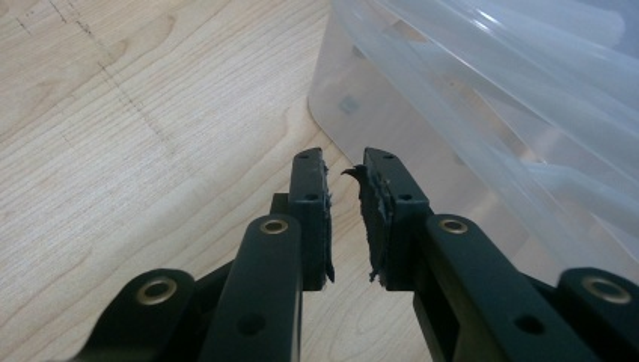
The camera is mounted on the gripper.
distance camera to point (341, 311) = 0.188 meters
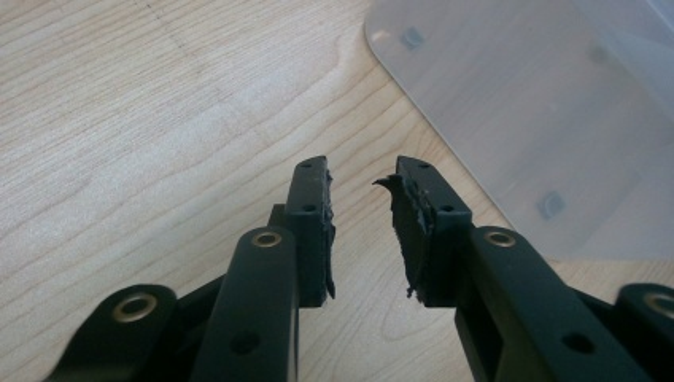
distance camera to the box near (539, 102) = 0.202 meters
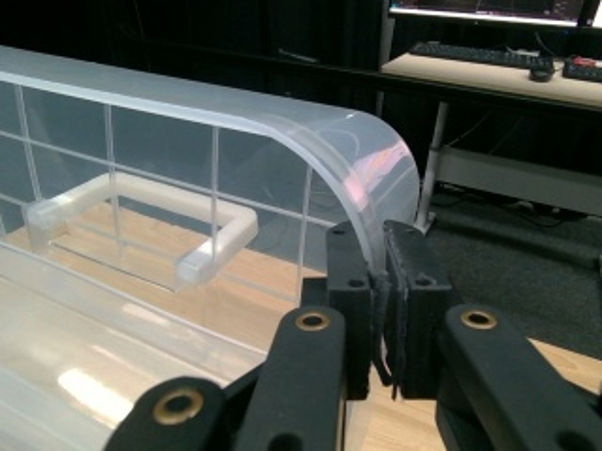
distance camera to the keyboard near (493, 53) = 1.261 meters
